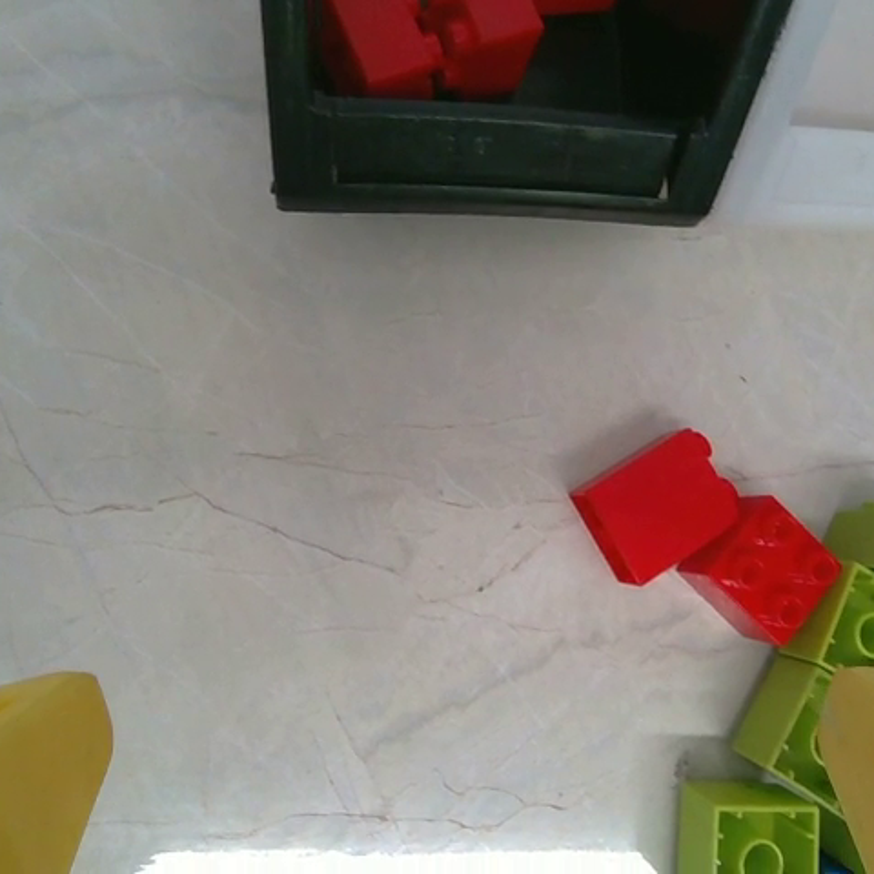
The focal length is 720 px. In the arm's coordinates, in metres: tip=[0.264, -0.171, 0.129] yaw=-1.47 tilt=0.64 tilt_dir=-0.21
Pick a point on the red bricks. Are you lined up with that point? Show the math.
Red bricks: pixel (660, 505)
Spot straight below the gripper: (373, 625)
Offset right in the image ≈ 0.080 m
Offset up in the image ≈ 0.032 m
Image right, in the arm's axes = (cos(yaw), sin(yaw)) = (cos(-1.47), sin(-1.47)) = (0.101, -0.995)
Image up, in the arm's axes = (-sin(yaw), cos(yaw)) = (0.995, 0.101)
Move = offset right × image right + offset up × image up = 0.080 × (0.101, -0.995) + 0.032 × (0.995, 0.101) = (0.040, -0.076) m
Goal = tip + move = (0.264, -0.171) + (0.040, -0.076) = (0.304, -0.247) m
Distance to move = √(0.040² + (-0.076)²) = 0.086 m
Lined up (within 0.02 m)? 0.086 ≥ 0.02, so no
